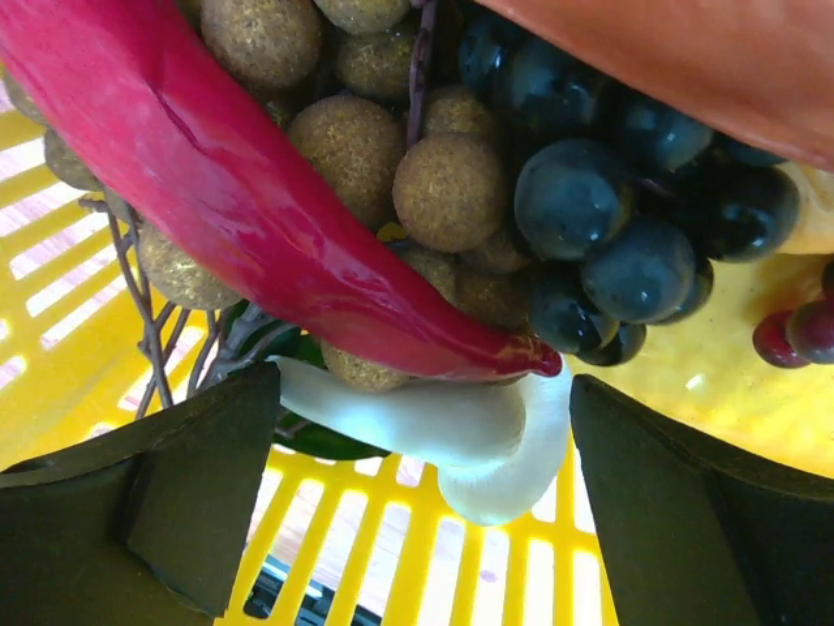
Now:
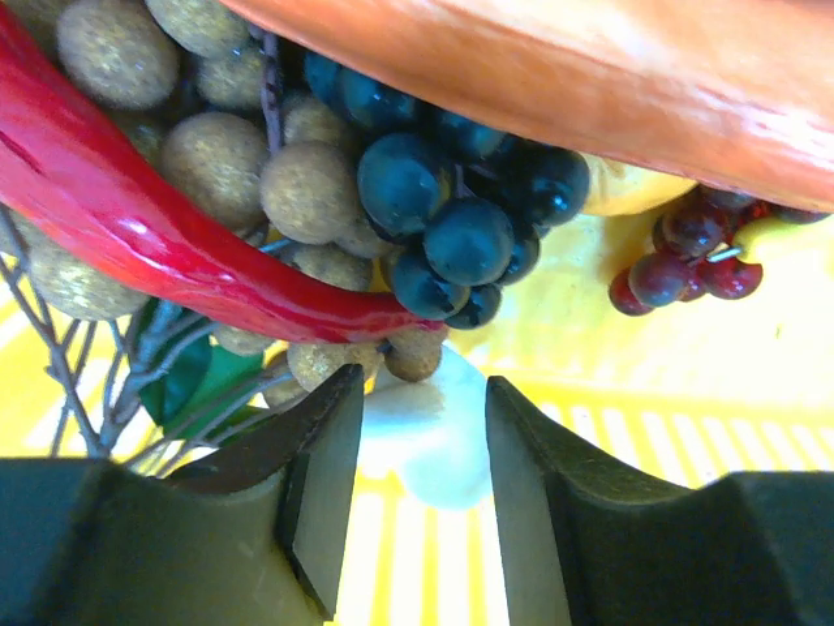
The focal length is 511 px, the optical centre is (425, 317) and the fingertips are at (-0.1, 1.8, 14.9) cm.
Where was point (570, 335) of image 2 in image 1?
[693, 372]
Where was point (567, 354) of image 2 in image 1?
[684, 393]
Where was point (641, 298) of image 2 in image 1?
[798, 349]
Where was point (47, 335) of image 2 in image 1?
[144, 309]
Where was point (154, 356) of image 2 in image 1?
[242, 345]
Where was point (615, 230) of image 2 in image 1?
[778, 267]
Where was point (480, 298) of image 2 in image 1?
[624, 332]
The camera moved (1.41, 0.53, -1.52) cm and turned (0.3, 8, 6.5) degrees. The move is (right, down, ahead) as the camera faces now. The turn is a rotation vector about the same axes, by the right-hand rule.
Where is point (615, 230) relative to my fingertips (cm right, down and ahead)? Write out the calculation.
Same point in image 1: (778, 267)
Lens distortion: small
Without the rotation = (778, 267) rotated by (-0.3, -8, -6.5) degrees = (674, 241)
Disparity in x = 674 - 615 = 59 px
Pixels from centre = 674 - 425 = 249 px
Depth = (focal length * move right - pixels from centre * move ahead) / disparity = (511 * 1.41 - 249 * (-1.52)) / 59 = (720.51 - (-378.48)) / 59 = 1098.99 / 59 = 18.6 cm
Right of the camera = (x - centre x) * depth / focal length = (615 - 425) * 18.6 / 511 = 6.9 cm
Down from the camera = (y - centre y) * depth / focal length = (230 - 317) * 18.6 / 511 = -3.2 cm
From the fingertips = (right, down, depth) - fingertips = (6.9, -3.2, 18.6) - (-0.1, 1.8, 14.9) = (7.0, -5.0, 3.7) cm
If I closed now, would that point be between the fingertips? no
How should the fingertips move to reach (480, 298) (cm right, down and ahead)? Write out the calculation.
Same point in image 1: (624, 332)
Lens distortion: small
Without the rotation = (624, 332) rotated by (-0.3, -8, -6.5) degrees = (546, 316)
Disparity in x = 546 - 480 = 66 px
Pixels from centre = 546 - 425 = 121 px
Depth = (focal length * move right - pixels from centre * move ahead) / disparity = (511 * 1.41 - 121 * (-1.52)) / 66 = (720.51 - (-183.92)) / 66 = 904.43 / 66 = 13.7 cm
Right of the camera = (x - centre x) * depth / focal length = (480 - 425) * 13.7 / 511 = 1.5 cm
Down from the camera = (y - centre y) * depth / focal length = (298 - 317) * 13.7 / 511 = -0.5 cm
From the fingertips = (right, down, depth) - fingertips = (1.5, -0.5, 13.7) - (-0.1, 1.8, 14.9) = (1.6, -2.3, -1.2) cm
If I closed now, would that point be between the fingertips? no
